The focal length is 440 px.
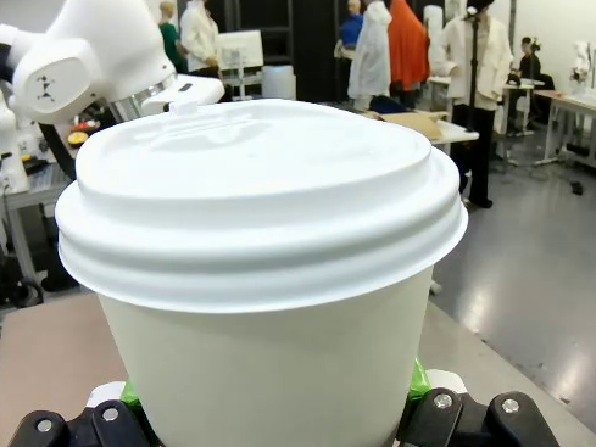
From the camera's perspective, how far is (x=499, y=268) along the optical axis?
2.53 metres

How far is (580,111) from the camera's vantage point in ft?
12.06

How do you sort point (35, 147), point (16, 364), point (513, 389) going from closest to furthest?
point (16, 364) < point (513, 389) < point (35, 147)

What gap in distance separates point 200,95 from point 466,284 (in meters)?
2.27

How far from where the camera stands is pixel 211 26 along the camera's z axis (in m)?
3.93

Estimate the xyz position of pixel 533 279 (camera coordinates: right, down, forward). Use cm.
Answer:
(142.1, 33.1, 240.6)

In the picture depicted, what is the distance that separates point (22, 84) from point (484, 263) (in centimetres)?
268.7

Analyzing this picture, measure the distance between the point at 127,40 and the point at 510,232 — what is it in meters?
3.09

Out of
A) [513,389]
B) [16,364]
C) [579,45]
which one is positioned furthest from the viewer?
[579,45]

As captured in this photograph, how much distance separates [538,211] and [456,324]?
1.91 meters

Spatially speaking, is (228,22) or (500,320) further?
(228,22)

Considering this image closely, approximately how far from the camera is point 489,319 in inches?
82.87

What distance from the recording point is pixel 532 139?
209.78 inches

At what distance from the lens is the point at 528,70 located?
5.27 metres

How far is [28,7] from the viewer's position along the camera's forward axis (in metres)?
4.58

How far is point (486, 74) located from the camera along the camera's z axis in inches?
107.19

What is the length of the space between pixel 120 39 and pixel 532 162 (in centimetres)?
491.7

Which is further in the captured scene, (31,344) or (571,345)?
(571,345)

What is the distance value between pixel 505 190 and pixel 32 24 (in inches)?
232.05

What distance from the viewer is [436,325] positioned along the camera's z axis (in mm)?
1927

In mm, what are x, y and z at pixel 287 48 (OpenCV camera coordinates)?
(-137, -2637, 6330)

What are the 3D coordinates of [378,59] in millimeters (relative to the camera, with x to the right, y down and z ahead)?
(667, -1331, 3407)

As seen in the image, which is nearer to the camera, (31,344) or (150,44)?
(150,44)
